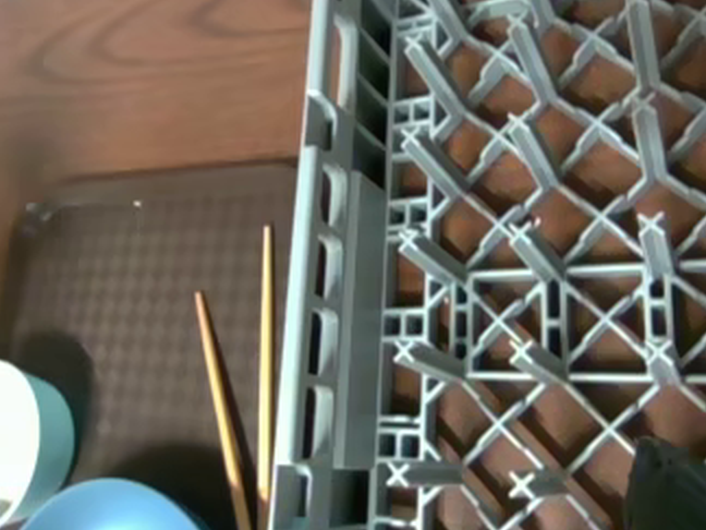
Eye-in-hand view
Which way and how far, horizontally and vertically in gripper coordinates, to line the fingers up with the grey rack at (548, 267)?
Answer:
right by 11.4cm, then down by 8.6cm
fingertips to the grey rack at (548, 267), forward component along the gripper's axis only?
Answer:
approximately 24.4cm
